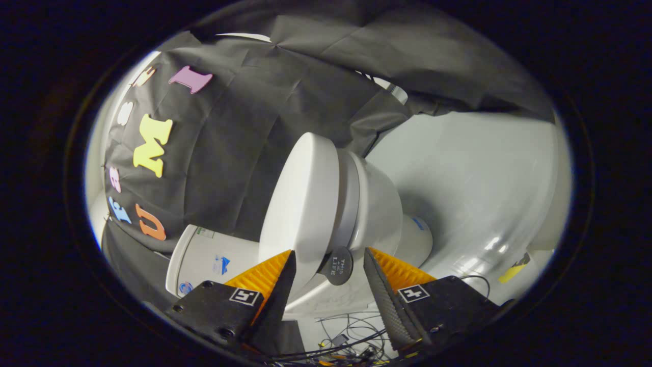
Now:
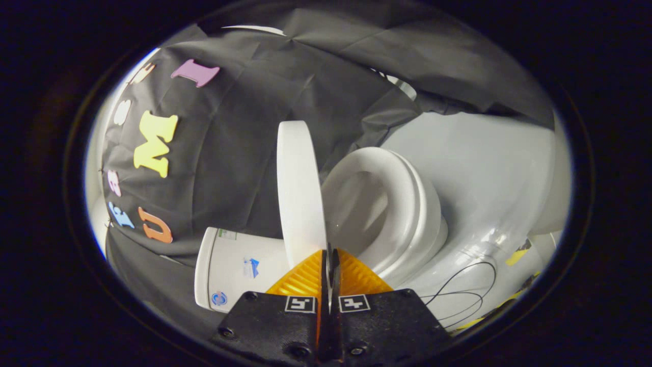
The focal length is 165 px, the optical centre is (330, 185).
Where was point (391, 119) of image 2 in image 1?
[380, 123]
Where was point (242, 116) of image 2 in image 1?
[231, 122]
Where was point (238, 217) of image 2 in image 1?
[226, 219]
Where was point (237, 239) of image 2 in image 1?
[213, 237]
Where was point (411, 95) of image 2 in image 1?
[402, 98]
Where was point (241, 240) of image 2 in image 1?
[217, 239]
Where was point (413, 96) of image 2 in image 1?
[404, 99]
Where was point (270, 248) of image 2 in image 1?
[242, 249]
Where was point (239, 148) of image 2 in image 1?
[228, 152]
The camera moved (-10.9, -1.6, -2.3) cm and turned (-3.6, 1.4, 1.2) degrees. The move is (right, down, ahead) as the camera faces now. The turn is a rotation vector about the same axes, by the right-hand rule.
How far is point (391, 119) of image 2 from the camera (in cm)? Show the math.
Match in image 1: (380, 123)
Lens distortion: too large to triangulate
Depth by eye ~ 88.7 cm
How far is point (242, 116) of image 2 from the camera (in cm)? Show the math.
Match in image 1: (231, 122)
Lens distortion: too large to triangulate
Depth by eye ~ 71.9 cm
